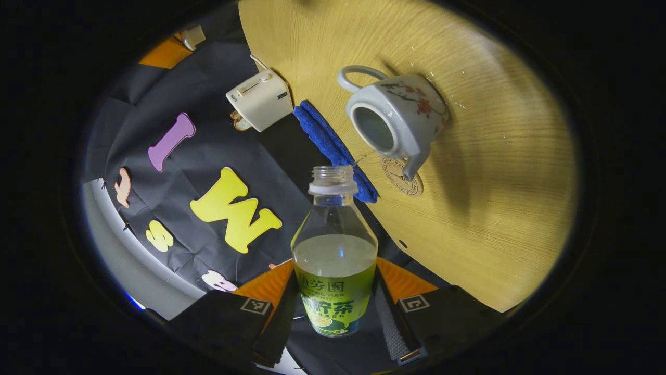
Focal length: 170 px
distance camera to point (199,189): 20.5 inches
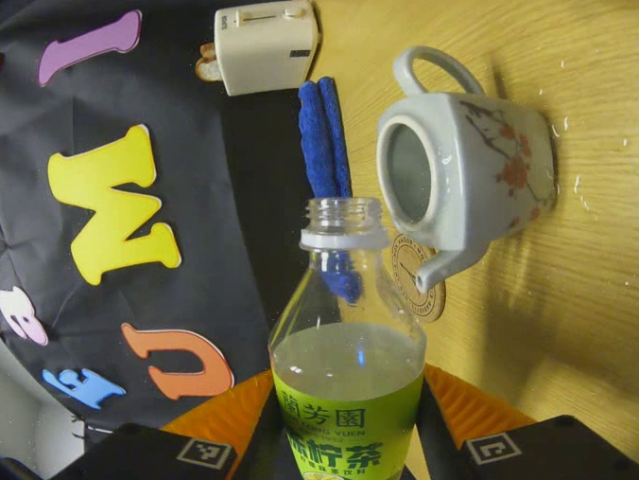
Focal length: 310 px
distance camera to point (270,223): 24.2 inches
